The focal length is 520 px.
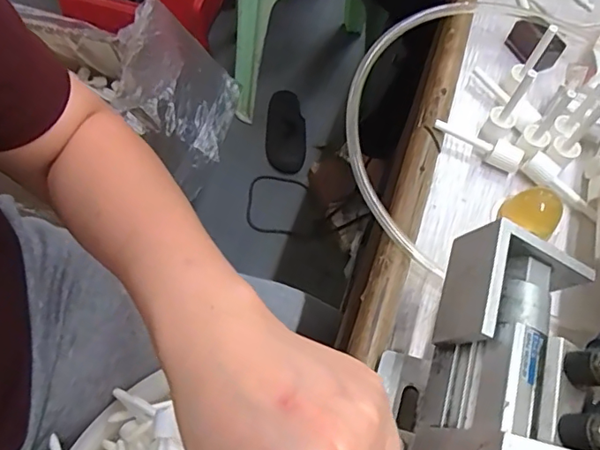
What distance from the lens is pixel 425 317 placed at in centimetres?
32.2

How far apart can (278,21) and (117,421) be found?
4.401 ft

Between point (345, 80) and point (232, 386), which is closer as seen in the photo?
point (232, 386)

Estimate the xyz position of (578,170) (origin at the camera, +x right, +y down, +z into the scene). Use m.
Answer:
(0.208, -0.041, 0.388)

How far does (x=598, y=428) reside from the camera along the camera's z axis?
0.625ft

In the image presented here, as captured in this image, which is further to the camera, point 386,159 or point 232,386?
point 386,159

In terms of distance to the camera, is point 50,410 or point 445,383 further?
point 50,410

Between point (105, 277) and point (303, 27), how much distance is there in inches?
48.44

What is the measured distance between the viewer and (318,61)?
1531 mm

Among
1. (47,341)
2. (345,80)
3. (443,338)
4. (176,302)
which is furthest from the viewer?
(345,80)

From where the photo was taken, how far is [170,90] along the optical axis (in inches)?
27.47

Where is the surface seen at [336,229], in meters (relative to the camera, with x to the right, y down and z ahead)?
(0.077, 0.010, 1.084)

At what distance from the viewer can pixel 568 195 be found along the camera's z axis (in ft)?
1.195

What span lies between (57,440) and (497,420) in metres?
0.364

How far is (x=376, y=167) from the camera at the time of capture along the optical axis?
3.615 ft

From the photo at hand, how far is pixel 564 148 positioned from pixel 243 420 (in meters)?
0.304

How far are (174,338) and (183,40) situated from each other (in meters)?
0.645

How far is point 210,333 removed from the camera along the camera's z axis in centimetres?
21.0

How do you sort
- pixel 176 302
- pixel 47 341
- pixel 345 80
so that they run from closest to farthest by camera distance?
pixel 176 302 → pixel 47 341 → pixel 345 80

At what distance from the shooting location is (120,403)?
43.9 centimetres

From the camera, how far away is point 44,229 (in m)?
0.468

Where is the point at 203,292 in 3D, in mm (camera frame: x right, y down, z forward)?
(-42, 29, 226)

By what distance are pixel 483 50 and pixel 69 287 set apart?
397 mm
